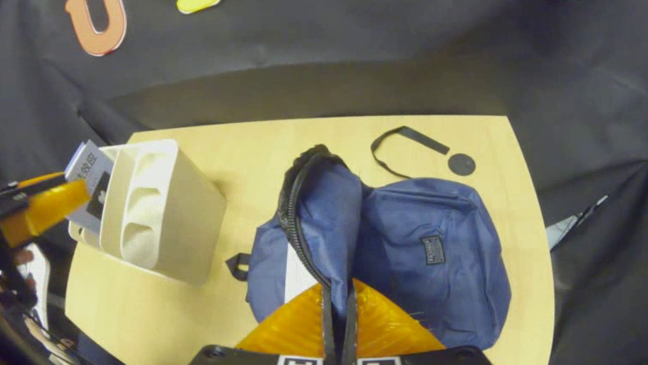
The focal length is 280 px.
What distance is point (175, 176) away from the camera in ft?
1.373

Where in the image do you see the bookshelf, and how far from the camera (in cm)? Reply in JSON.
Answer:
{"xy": [163, 211], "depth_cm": 38.4}

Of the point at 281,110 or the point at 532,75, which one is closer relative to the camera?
the point at 532,75

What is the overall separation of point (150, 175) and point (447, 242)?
0.517m

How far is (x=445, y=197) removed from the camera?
422 millimetres

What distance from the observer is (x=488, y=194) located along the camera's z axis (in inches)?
17.90

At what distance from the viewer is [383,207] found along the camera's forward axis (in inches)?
16.99

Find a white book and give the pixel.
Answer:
(294, 275)

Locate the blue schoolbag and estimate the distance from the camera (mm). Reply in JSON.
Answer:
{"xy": [428, 254], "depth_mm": 385}

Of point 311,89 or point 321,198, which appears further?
point 311,89

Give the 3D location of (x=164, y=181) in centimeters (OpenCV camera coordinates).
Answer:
(-26.3, -0.4, 41.1)

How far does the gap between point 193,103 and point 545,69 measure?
85.4 cm

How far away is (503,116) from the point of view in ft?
1.782

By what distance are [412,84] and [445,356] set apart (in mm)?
567

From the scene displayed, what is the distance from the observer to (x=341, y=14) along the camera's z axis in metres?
0.418

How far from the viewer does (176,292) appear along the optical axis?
0.473 meters

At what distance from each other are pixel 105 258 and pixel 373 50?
87.5cm

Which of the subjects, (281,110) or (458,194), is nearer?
(458,194)

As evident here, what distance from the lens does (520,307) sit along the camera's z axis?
1.052 feet

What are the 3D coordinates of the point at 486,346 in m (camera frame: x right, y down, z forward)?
(0.222, 0.257, 0.274)

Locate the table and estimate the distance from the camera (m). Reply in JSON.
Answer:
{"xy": [222, 151], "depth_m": 0.688}
